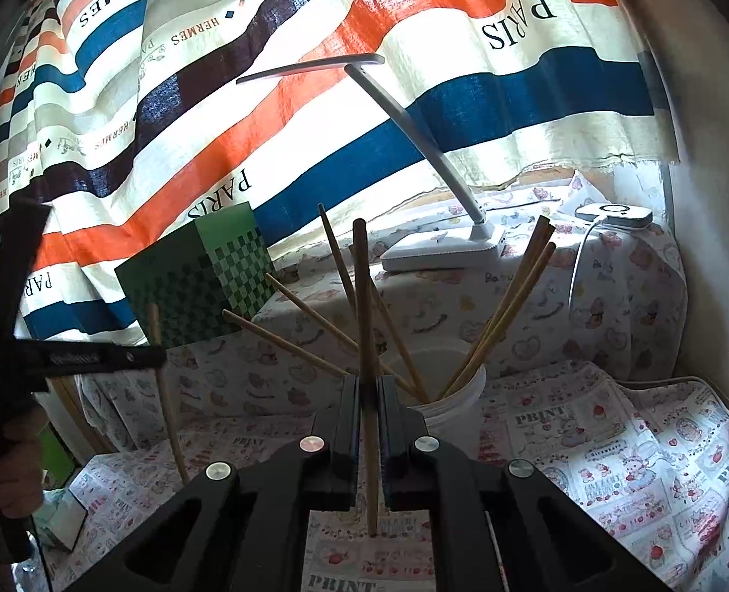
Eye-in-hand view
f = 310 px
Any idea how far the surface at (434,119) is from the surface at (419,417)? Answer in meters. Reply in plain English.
That's roughly 0.27 m.

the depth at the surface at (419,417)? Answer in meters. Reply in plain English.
It's about 0.09 m away.

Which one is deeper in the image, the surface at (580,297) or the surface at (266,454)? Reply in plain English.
The surface at (266,454), I'd say.

